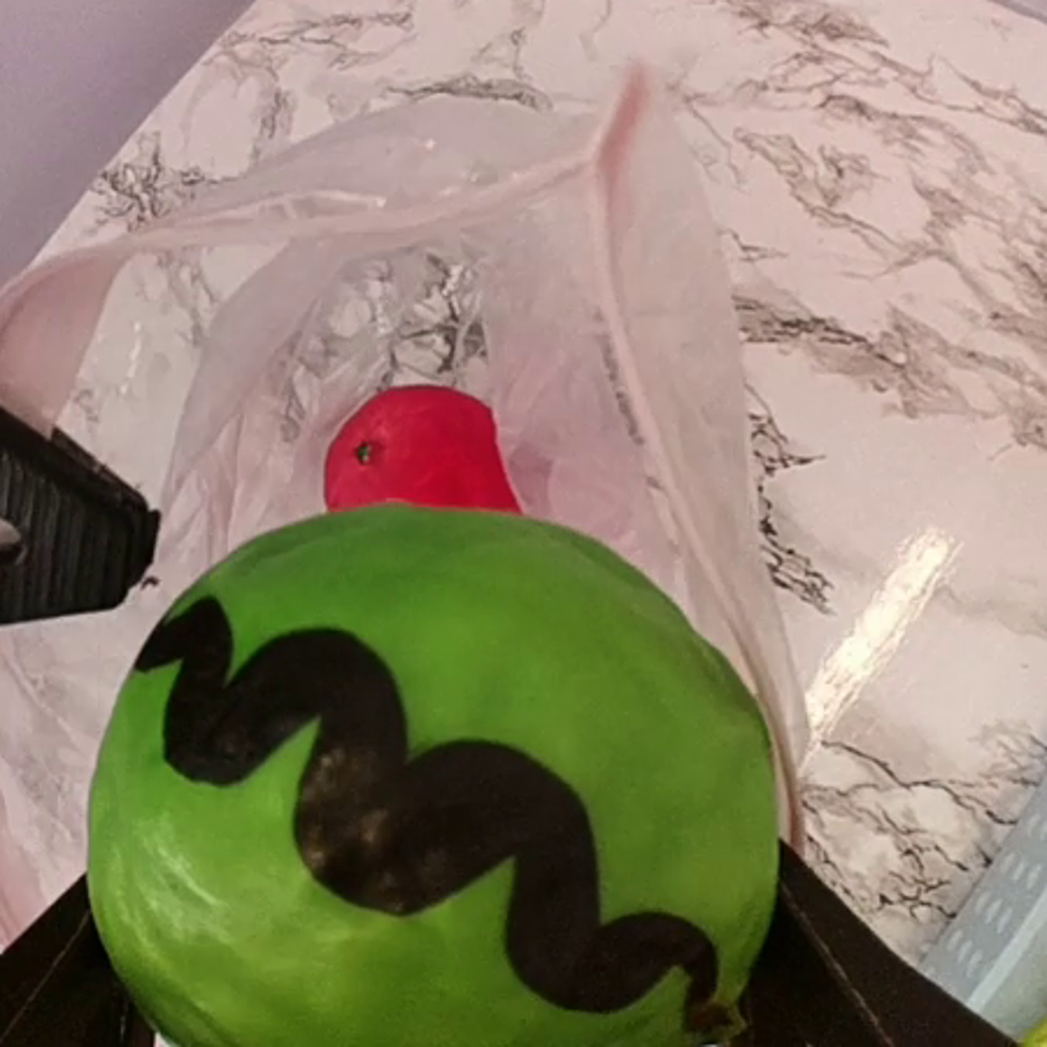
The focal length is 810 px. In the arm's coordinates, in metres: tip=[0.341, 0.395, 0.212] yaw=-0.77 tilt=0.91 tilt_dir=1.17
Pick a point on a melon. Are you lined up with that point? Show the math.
Melon: at (436, 745)
Going straight down, the gripper lands at: (422, 889)
Offset right in the image ≈ 0.018 m
Offset up in the image ≈ 0.017 m
Image right, in the arm's axes = (cos(yaw), sin(yaw)) = (cos(-0.77), sin(-0.77)) = (0.718, -0.696)
Image up, in the arm's axes = (-sin(yaw), cos(yaw)) = (0.696, 0.718)
Move = offset right × image right + offset up × image up = 0.018 × (0.718, -0.696) + 0.017 × (0.696, 0.718) = (0.025, 0.000) m
New position = tip + move = (0.341, 0.395) + (0.025, 0.000) = (0.366, 0.395) m
Distance to move = √(0.025² + 0.000²) = 0.025 m
Lined up (within 0.02 m)? 0.025 ≥ 0.02, so no
